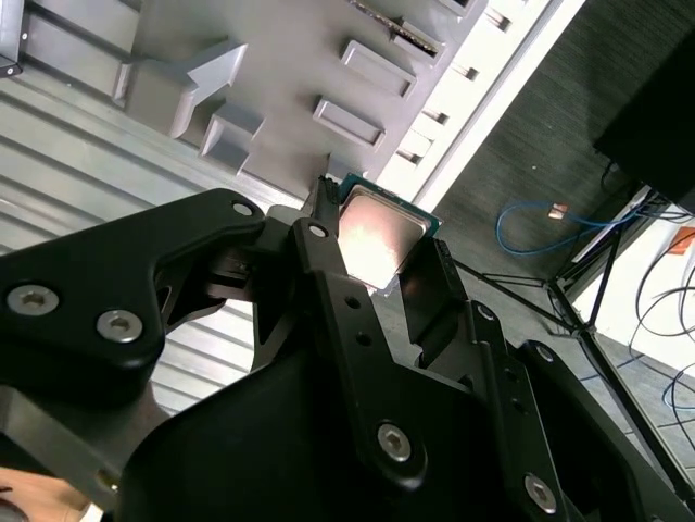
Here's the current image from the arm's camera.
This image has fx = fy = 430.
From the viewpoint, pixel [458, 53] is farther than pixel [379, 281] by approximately 0.17 metres.
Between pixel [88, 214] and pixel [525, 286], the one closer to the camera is pixel [88, 214].
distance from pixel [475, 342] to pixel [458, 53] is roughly 0.29 metres
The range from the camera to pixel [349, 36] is 0.32 metres.
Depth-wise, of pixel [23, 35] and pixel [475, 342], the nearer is pixel [475, 342].
